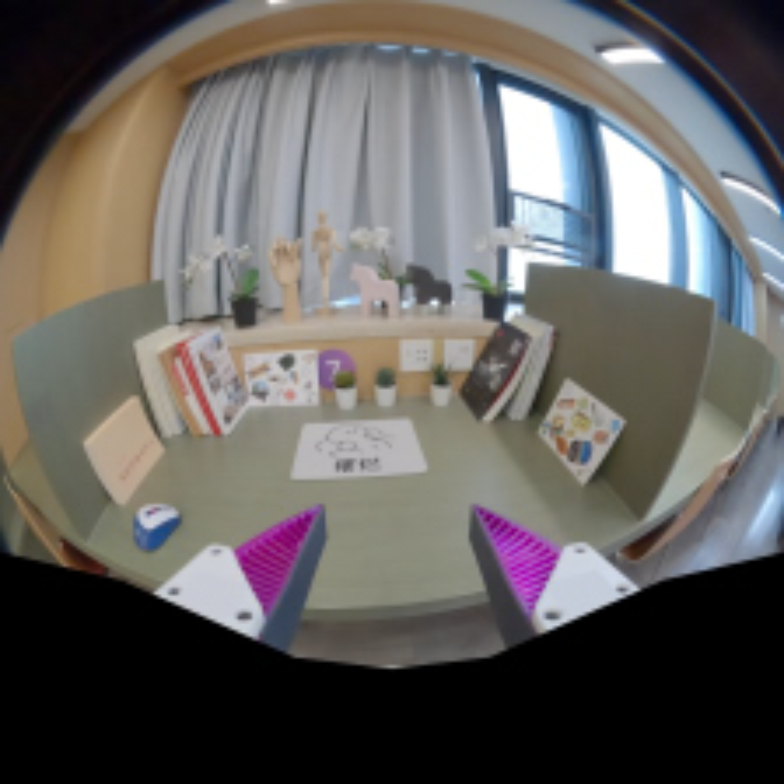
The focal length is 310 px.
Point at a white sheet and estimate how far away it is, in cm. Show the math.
Position in the image: (358, 449)
Edges: (294, 452), (416, 445)
Size in the image = √((416 − 294)² + (452 − 445)²) = 122 px
Real size ≈ 25.8 cm
Distance from the camera = focal length × real size / size in the image = 310 × 25.8 / 122 = 65.6 cm
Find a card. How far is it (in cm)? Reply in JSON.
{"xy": [579, 428], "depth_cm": 54.7}
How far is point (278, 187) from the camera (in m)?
0.84
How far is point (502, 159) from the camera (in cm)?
102.4
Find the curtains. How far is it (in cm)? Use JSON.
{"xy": [334, 159], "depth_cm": 89.2}
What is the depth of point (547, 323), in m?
0.68
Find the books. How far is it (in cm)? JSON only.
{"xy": [197, 376], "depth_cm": 58.8}
